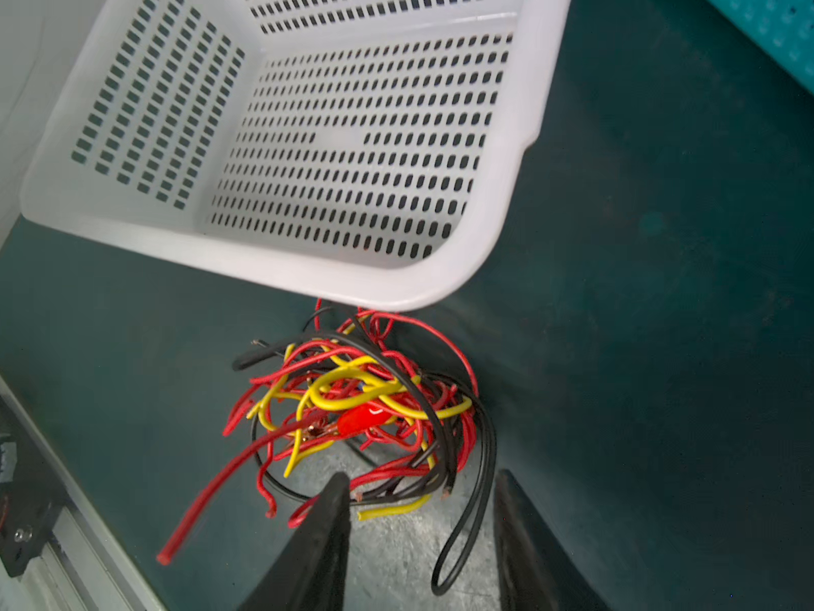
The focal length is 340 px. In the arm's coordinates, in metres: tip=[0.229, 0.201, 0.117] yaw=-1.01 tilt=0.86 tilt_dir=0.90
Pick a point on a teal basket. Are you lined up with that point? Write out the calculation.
Teal basket: pixel (808, 45)
Where the gripper would land if lowered vertically: (485, 460)
Gap right in the image ≈ 0.172 m
Gap up in the image ≈ 0.179 m
Image right, in the arm's axes = (cos(yaw), sin(yaw)) = (cos(-1.01), sin(-1.01)) = (0.532, -0.847)
Image up, in the arm's axes = (-sin(yaw), cos(yaw)) = (0.847, 0.532)
Move = gap right × image right + gap up × image up = 0.172 × (0.532, -0.847) + 0.179 × (0.847, 0.532) = (0.243, -0.050) m
Goal = tip + move = (0.229, 0.201) + (0.243, -0.050) = (0.472, 0.151) m
Length of the move = √(0.243² + (-0.050)²) = 0.248 m
Lined up (within 0.02 m)? 0.248 ≥ 0.02, so no
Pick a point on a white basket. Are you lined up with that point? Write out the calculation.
White basket: pixel (293, 145)
Where the gripper would land if lowered vertically: (485, 460)
Gap right in the image ≈ -0.156 m
Gap up in the image ≈ 0.237 m
Image right, in the arm's axes = (cos(yaw), sin(yaw)) = (cos(-1.01), sin(-1.01)) = (0.532, -0.847)
Image up, in the arm's axes = (-sin(yaw), cos(yaw)) = (0.847, 0.532)
Move = gap right × image right + gap up × image up = -0.156 × (0.532, -0.847) + 0.237 × (0.847, 0.532) = (0.118, 0.258) m
Goal = tip + move = (0.229, 0.201) + (0.118, 0.258) = (0.347, 0.459) m
Length of the move = √(0.118² + 0.258²) = 0.284 m
Lined up (within 0.02 m)? 0.284 ≥ 0.02, so no
